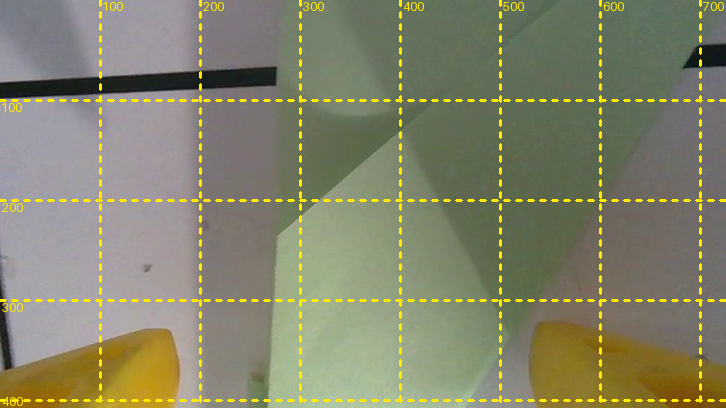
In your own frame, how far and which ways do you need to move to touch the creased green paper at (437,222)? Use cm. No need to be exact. 2 centimetres right, 2 centimetres up, 1 centimetre forward
